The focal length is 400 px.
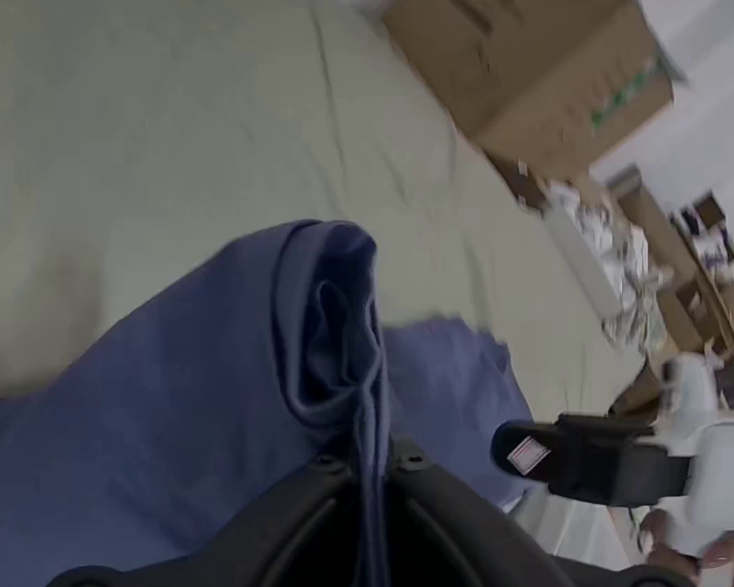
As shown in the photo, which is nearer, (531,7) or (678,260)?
(531,7)

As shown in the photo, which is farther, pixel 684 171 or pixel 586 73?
pixel 684 171

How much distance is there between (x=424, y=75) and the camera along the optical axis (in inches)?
33.94

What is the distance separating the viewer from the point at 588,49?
23.61 inches

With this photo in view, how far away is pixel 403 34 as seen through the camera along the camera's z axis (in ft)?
2.965

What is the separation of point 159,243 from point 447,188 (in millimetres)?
442

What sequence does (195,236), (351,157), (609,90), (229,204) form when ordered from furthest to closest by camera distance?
1. (609,90)
2. (351,157)
3. (229,204)
4. (195,236)

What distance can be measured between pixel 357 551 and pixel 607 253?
891mm

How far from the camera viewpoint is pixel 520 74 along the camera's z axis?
682mm

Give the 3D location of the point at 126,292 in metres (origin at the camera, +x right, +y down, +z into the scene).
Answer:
(-0.155, 0.001, 0.226)

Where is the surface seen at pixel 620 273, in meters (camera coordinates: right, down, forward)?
(0.605, -0.042, 0.821)

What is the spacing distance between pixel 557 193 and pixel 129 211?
111.9 centimetres

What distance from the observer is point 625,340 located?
0.758 metres

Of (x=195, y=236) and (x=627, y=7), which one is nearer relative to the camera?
(x=195, y=236)

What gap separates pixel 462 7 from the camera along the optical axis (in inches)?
30.27

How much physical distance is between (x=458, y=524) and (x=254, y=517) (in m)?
0.040

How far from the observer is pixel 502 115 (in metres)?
0.732

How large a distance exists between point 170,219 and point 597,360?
27.44 inches

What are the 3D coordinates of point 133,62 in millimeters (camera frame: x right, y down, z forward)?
(-247, -240, 322)

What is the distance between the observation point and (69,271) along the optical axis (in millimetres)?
206

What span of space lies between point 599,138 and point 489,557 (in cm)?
116.7

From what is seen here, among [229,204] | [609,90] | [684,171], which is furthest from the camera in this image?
[684,171]

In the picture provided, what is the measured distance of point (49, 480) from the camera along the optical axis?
0.135m
